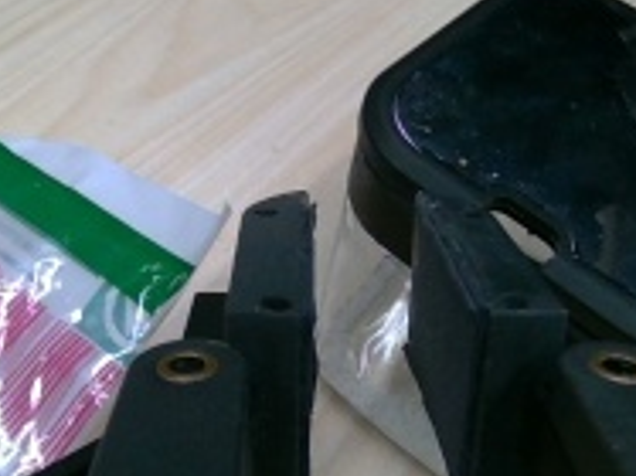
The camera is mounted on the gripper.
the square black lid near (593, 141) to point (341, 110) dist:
13 cm
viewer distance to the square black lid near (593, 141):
12 cm
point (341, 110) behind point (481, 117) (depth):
12 cm
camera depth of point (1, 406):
12 cm
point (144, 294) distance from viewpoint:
13 cm
